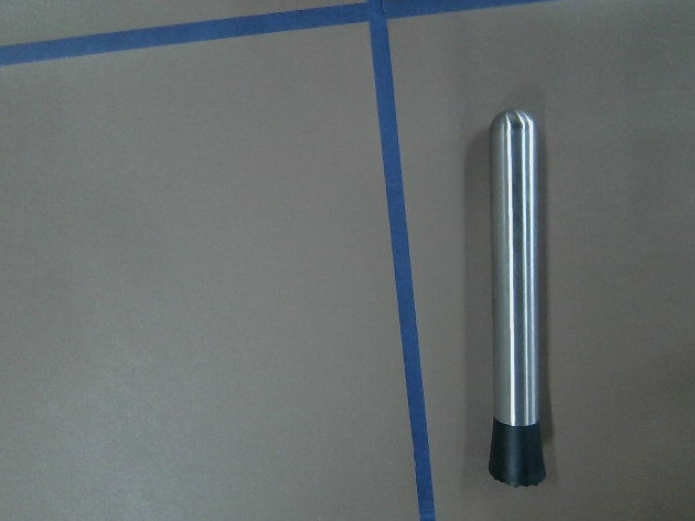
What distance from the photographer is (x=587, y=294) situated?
0.987 ft

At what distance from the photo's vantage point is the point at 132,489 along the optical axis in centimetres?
31.4

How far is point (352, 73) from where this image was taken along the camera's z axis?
0.281 m

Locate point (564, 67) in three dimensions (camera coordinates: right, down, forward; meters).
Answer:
(0.119, -0.106, 0.282)

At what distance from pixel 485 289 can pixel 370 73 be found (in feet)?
0.455

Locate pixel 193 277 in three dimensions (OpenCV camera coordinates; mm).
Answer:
(-89, 10, 296)

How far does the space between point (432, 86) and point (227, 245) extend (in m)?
0.145

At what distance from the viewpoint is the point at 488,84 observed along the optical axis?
28.3cm

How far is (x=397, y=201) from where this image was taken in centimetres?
29.1

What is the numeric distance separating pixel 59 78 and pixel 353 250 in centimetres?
18.6

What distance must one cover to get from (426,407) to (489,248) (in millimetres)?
102

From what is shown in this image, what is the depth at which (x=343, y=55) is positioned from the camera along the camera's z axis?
11.00 inches

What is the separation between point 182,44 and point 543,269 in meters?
0.238

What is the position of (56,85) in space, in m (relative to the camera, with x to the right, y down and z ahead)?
(-0.158, -0.095, 0.279)

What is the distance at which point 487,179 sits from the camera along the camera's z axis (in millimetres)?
290

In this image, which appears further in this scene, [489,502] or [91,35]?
[489,502]

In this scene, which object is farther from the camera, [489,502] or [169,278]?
[489,502]

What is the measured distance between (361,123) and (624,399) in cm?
22.9

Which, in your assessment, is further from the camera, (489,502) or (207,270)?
(489,502)

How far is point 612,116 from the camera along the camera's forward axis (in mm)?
286

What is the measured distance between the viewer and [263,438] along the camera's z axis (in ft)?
1.020
